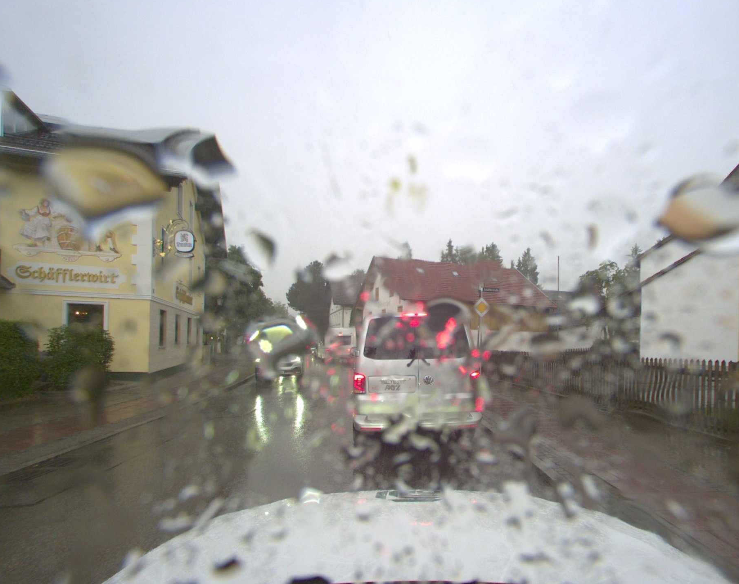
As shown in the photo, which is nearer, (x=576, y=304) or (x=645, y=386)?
(x=645, y=386)

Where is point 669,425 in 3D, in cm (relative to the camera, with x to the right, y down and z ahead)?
(466, 203, 560)

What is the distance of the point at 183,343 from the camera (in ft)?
63.2

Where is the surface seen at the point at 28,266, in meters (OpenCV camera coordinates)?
(-10.33, -0.68, 13.23)

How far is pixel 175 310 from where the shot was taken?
1765cm

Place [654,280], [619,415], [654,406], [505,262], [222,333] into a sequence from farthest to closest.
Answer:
[222,333]
[654,280]
[505,262]
[619,415]
[654,406]

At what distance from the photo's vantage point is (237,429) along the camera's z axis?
713cm

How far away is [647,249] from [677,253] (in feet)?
5.01

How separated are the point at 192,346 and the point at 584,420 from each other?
19649 millimetres

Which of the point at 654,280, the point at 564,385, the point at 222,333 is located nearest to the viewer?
the point at 564,385

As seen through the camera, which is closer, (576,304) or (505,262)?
(505,262)

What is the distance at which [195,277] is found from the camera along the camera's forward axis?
22550 millimetres

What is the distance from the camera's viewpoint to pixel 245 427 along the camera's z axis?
728 centimetres

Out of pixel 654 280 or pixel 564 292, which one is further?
pixel 564 292

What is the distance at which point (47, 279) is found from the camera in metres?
13.3

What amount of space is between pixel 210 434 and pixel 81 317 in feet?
31.2

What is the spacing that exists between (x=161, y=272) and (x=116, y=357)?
345cm

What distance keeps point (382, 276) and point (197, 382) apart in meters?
25.6

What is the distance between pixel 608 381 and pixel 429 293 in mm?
25848

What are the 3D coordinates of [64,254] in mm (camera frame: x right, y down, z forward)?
(-9454, -1055, 13515)

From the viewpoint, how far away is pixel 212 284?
33819 mm

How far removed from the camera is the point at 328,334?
2845 centimetres

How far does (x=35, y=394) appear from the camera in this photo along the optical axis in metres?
10.8
